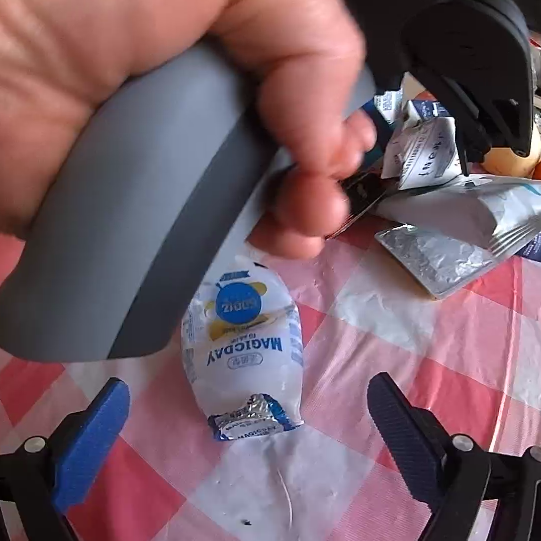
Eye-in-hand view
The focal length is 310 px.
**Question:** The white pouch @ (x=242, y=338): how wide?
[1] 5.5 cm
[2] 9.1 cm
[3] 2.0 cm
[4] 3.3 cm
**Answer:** 1

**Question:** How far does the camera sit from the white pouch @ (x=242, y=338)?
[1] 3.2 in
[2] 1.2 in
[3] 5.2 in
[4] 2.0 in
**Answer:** 3

